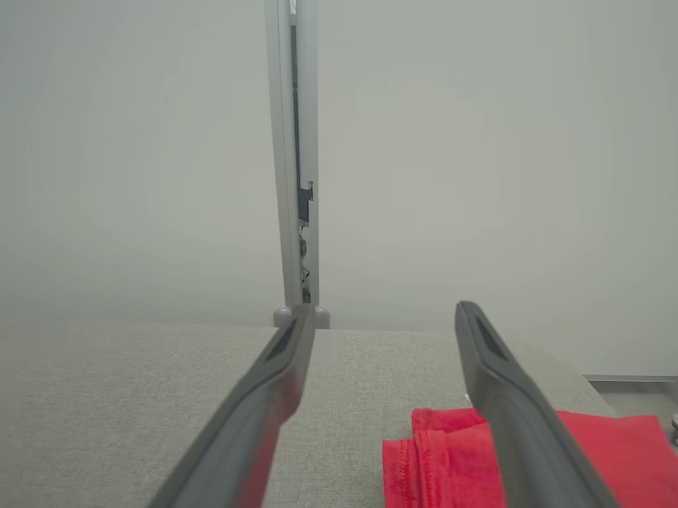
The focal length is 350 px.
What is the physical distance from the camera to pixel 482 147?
0.62m

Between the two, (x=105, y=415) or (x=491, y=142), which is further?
(x=491, y=142)

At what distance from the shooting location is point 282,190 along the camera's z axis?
682 millimetres

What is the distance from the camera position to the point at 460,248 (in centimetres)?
68.5

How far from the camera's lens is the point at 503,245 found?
674 mm

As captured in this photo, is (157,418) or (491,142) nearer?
(157,418)

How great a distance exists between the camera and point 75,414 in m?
0.31

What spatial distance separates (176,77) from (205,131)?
9.1 centimetres

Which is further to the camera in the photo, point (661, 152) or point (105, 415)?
point (661, 152)

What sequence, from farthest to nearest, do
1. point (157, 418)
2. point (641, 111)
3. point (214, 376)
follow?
point (641, 111)
point (214, 376)
point (157, 418)

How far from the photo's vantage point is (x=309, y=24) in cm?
59.8

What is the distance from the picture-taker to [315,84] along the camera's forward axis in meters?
0.62

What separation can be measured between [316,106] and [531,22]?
0.38m

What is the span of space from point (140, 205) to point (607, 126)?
872 millimetres

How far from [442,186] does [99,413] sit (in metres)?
0.59

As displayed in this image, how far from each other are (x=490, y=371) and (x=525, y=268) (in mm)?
704

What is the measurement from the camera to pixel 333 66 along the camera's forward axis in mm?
611

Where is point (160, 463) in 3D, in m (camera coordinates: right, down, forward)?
(-0.135, 0.159, 0.265)

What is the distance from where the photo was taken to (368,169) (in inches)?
25.86

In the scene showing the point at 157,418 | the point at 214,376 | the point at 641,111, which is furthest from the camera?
the point at 641,111

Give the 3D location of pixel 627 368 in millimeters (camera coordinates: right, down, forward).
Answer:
(699, 277, 740)

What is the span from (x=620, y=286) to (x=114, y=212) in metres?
1.03

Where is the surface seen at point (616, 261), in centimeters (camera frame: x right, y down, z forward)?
(57.8, 1.2, 65.9)
